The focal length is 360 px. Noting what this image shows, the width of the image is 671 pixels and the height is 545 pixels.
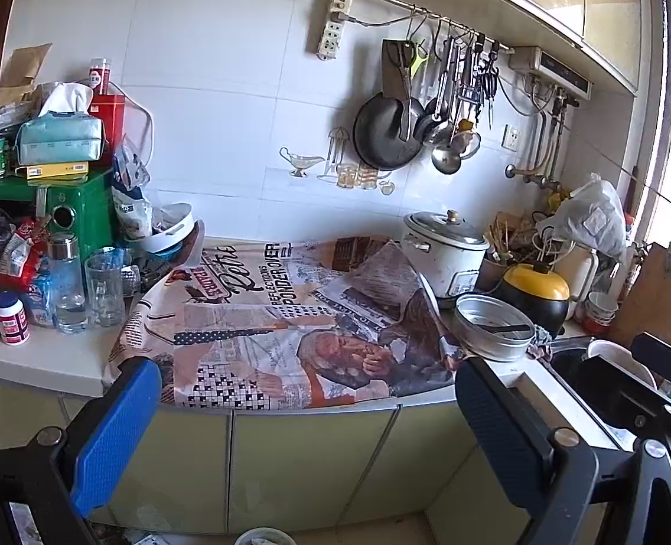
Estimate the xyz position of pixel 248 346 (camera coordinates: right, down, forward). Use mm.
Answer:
(-158, 137, 649)

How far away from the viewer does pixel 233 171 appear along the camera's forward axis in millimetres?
908

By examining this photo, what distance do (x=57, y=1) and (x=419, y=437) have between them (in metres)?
1.44

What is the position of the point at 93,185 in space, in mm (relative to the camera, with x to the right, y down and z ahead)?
(-492, -177, 606)

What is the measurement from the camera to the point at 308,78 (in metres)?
0.85

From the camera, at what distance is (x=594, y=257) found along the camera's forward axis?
2.946ft

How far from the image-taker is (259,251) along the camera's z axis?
3.298ft

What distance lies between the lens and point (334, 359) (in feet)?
2.20

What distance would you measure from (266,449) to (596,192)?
112.3cm

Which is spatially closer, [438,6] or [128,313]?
[128,313]

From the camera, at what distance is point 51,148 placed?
0.54m

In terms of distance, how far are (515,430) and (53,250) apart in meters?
0.63

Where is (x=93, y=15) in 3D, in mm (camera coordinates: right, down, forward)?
(-606, -657, 594)

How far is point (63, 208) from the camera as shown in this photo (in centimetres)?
53.7

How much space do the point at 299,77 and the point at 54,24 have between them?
0.71 metres

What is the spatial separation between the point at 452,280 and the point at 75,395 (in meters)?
0.86

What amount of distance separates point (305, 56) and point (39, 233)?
74.9cm

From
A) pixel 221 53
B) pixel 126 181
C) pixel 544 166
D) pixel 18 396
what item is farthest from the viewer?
pixel 544 166

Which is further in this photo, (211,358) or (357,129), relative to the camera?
(357,129)

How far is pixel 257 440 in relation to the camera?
24.79 inches

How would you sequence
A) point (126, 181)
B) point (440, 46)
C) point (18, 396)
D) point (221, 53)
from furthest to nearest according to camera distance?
1. point (440, 46)
2. point (221, 53)
3. point (126, 181)
4. point (18, 396)

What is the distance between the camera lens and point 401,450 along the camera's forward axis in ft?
2.53

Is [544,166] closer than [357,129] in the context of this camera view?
No
